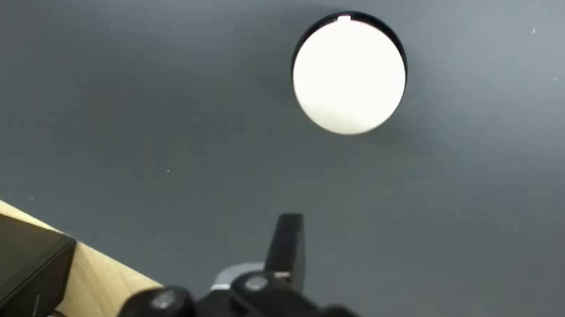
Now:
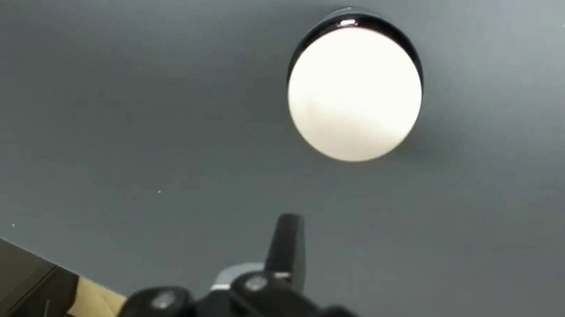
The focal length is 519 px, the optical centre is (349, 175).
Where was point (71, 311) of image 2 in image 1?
[59, 308]
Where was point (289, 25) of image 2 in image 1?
[291, 24]
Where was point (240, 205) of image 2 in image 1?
[240, 186]
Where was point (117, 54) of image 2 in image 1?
[135, 45]
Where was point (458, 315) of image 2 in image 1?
[436, 295]
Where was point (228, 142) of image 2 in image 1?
[232, 128]
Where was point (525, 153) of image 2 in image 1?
[498, 146]
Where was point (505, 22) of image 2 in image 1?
[482, 28]
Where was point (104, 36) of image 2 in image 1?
[125, 28]
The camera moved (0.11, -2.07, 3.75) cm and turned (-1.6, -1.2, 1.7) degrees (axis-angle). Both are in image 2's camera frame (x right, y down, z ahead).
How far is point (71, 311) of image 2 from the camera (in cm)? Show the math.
Same point in image 1: (59, 308)
Lens distortion: small
With the camera's turn undone = (59, 308) rotated by (1.6, 1.2, -1.7) degrees = (79, 299)
Parallax in y = 299 - 311 = -12 px
Pixels from centre = 299 - 175 = 124 px
Depth = (focal length * move down - pixels from centre * move ahead) / parallax = (519 * (-2.07) - 124 * 3.75) / (-12) = (-1074.33 - 465) / (-12) = -1539.33 / (-12) = 128.3 cm
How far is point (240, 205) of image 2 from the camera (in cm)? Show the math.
Same point in image 1: (240, 186)
Lens distortion: small
With the camera's turn undone = (240, 186) rotated by (1.6, 1.2, -1.7) degrees = (251, 175)
Parallax in y = 175 - 205 = -30 px
Pixels from centre = 175 - 175 = 0 px
Depth = (focal length * move down - pixels from centre * move ahead) / parallax = (519 * (-2.07) - 0 * 3.75) / (-30) = (-1074.33 - 0) / (-30) = -1074.33 / (-30) = 35.8 cm
